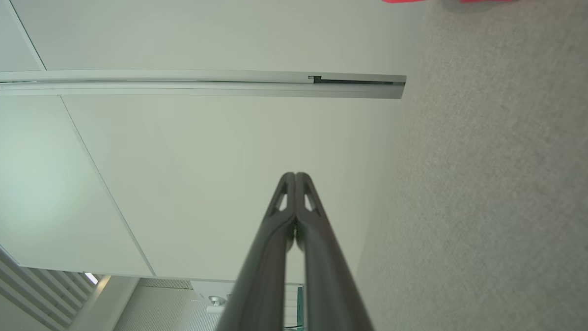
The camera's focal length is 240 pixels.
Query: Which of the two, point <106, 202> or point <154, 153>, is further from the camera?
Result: point <106, 202>
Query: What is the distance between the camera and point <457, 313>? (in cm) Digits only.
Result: 20.4
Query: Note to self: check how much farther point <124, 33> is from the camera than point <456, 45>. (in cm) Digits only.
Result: 37.8
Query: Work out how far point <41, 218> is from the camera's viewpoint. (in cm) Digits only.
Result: 102.4
